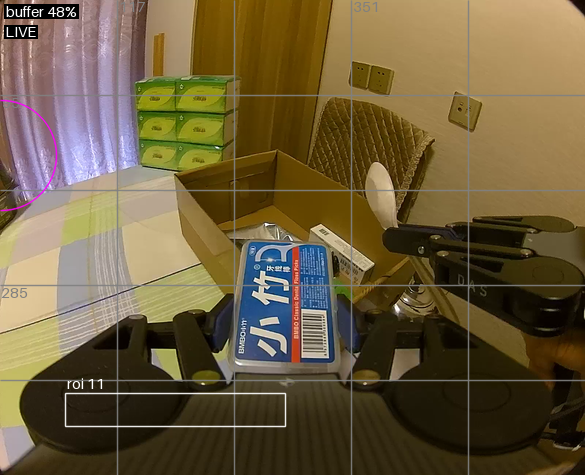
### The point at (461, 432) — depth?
roughly 3.5 cm

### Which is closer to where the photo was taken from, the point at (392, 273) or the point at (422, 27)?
the point at (392, 273)

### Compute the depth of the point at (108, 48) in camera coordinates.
roughly 92.9 cm

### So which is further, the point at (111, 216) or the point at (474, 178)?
the point at (474, 178)

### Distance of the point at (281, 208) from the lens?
roughly 57.8 cm

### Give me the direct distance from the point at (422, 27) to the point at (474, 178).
roughly 46.7 cm

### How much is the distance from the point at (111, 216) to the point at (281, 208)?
roughly 37.7 cm

